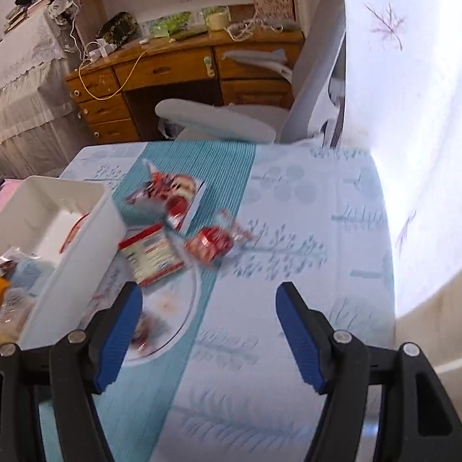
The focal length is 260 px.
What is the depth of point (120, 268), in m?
0.343
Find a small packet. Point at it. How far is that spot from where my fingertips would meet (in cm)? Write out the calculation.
Where the fingertips would meet: pixel (211, 289), depth ~ 12.9 cm
Small packet: pixel (169, 196), depth ~ 33.7 cm
Ahead = object depth - fingertip depth = 33.7 - 12.9 = 20.8 cm
Right of the fingertips ~ -5.4 cm
Down from the fingertips ~ -6.7 cm
Distance = sqrt(ahead**2 + right**2 + down**2) = sqrt(20.8**2 + (-5.4)**2 + (-6.7)**2) = 22.5 cm
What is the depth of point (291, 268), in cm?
29.5
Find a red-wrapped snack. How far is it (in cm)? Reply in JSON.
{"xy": [213, 241], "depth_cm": 30.5}
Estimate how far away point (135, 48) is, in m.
1.033
